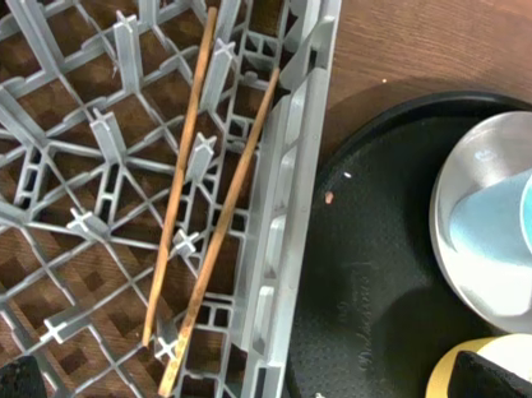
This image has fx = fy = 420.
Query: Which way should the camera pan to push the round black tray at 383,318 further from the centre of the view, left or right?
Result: left
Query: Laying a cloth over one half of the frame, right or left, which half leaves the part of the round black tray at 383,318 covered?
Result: right
